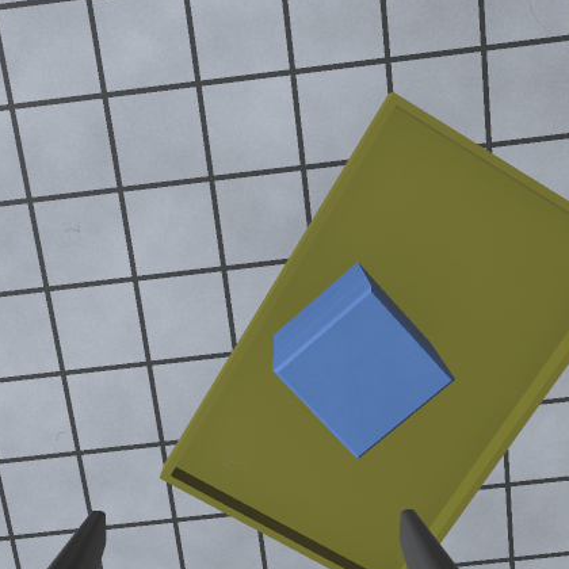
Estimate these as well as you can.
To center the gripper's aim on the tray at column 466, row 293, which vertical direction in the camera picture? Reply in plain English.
Up, as the camera sees it.
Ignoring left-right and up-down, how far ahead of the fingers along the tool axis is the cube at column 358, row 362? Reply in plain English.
60 millimetres in the pointing direction.
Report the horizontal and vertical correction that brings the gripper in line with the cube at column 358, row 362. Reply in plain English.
34 millimetres to the right and 20 millimetres up should do it.
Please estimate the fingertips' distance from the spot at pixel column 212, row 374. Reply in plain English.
Roughly 108 millimetres.
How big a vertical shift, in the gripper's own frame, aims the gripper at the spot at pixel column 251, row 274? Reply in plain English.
Offset is 38 millimetres up.
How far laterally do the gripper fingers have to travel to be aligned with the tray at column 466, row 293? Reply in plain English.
80 millimetres to the right or so.
